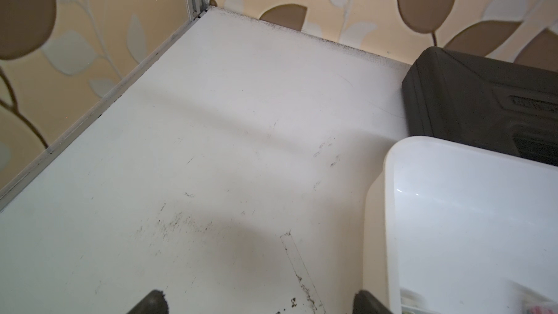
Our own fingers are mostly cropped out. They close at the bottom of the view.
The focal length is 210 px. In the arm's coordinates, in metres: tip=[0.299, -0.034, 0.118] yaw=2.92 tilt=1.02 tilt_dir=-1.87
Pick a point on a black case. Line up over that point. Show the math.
Black case: at (480, 102)
Spot straight below the gripper: (247, 310)
Error right in the picture: about 0.269 m
Error up in the picture: about 0.199 m
Picture right, in the arm's axes = (cos(yaw), sin(yaw)) = (cos(2.92), sin(2.92)) = (-0.976, 0.220)
Picture up, in the arm's axes = (-sin(yaw), cos(yaw)) = (-0.220, -0.976)
Move = error right * picture right + error up * picture up = 0.269 * (-0.976, 0.220) + 0.199 * (-0.220, -0.976) = (-0.306, -0.135) m
New position = tip + move = (0.299, -0.034) + (-0.306, -0.135) = (-0.007, -0.169) m
Length of the move = sqrt((-0.306)^2 + (-0.135)^2) = 0.334 m
Lined up before the move (within 0.02 m)? 0.334 >= 0.02, so no
